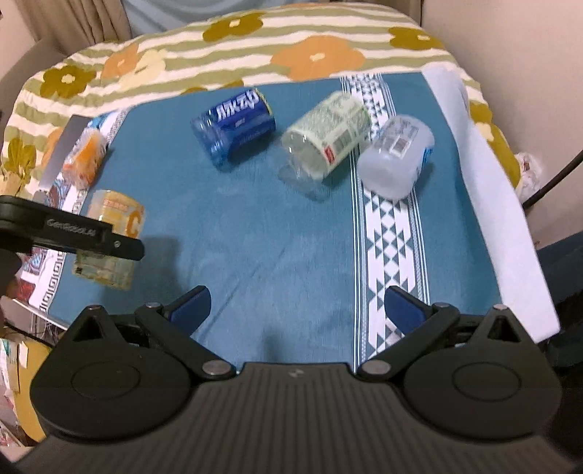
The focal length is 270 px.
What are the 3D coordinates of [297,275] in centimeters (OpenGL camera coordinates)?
(0.2, -4.7, -24.6)

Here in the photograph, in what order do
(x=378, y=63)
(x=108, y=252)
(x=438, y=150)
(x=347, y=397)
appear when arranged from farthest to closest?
(x=378, y=63), (x=438, y=150), (x=108, y=252), (x=347, y=397)

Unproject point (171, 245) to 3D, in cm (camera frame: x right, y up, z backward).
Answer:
(-13.5, -2.3, -27.5)

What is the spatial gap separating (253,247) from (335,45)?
0.782 m

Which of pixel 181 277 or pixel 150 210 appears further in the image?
pixel 150 210

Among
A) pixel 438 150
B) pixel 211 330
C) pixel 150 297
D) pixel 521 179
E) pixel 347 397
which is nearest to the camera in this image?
pixel 347 397

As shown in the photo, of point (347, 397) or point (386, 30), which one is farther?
point (386, 30)

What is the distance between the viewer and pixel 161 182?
0.319m

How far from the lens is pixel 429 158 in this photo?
0.288 metres

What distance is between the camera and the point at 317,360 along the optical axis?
0.209 m

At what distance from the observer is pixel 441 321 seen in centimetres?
7.4

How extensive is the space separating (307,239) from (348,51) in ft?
2.383

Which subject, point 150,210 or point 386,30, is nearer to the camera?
point 150,210

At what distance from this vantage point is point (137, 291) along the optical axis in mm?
253

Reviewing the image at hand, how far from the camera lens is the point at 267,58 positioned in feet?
2.435

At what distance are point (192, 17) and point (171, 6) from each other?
157 mm

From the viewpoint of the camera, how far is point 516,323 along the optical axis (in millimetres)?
64

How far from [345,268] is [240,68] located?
75.0 centimetres

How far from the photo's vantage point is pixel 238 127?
27.8cm

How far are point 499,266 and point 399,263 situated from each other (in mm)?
96

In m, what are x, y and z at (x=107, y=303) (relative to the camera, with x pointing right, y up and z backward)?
(-0.216, -0.092, -0.249)

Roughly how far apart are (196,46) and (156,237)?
0.929m

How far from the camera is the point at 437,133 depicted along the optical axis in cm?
30.5
